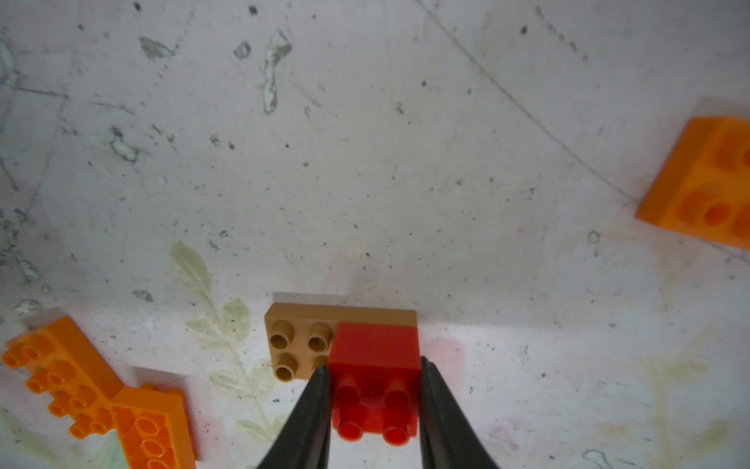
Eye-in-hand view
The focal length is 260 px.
**Question:** The orange oblong lego brick at [71, 373]: how far in front of the fingers, along the direction the hand points?
**Answer:** 0.025 meters

**Question:** Which one is less far from the gripper tips: the red square lego brick at [373, 360] or the brown oblong lego at [300, 326]?
**Answer:** The red square lego brick

**Question:** The orange oblong lego brick at [71, 373] right of the gripper?
**Answer:** Nope

